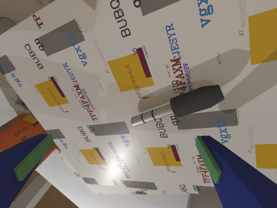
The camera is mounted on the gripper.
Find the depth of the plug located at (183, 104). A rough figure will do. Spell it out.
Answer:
eight centimetres
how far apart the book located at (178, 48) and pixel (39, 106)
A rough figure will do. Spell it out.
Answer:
twelve centimetres
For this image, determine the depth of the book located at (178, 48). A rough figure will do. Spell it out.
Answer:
seven centimetres
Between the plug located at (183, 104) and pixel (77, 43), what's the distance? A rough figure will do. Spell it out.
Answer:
seven centimetres
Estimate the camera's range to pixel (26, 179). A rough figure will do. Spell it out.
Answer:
seven centimetres
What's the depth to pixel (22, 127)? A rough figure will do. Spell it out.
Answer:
eighteen centimetres
